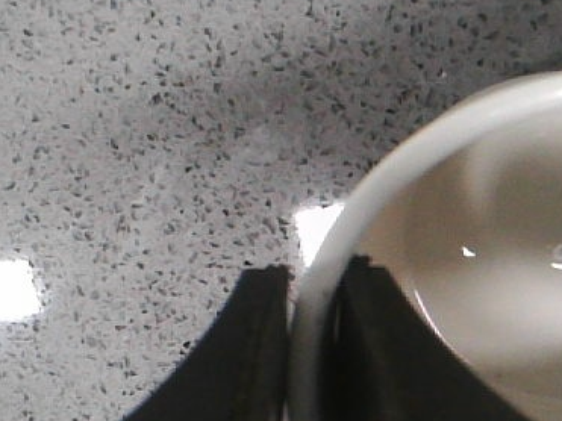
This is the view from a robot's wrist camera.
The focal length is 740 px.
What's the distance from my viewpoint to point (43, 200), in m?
0.220 meters
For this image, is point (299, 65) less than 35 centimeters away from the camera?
yes
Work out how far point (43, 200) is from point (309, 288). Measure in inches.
5.2 inches
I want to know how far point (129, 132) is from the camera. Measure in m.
0.208 meters
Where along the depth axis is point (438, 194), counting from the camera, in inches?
7.3 inches
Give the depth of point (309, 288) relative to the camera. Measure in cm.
11.2 centimeters
